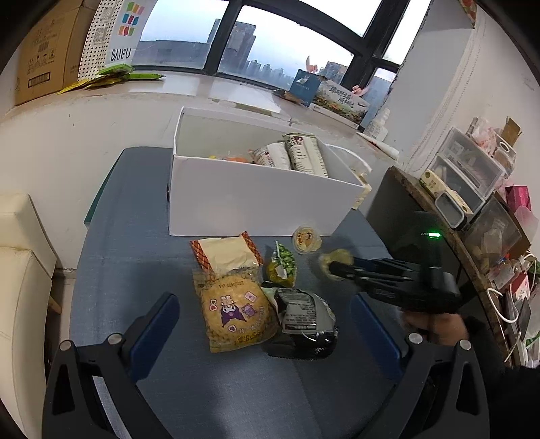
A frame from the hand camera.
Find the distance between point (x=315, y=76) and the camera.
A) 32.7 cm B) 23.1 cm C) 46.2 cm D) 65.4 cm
D)
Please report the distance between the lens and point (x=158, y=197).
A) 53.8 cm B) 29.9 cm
B)
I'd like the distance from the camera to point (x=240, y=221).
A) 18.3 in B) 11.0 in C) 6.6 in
B)
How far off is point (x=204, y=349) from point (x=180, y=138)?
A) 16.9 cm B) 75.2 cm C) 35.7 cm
C)
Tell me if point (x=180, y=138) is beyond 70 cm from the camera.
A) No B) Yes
A)
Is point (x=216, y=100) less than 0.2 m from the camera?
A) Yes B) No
B)
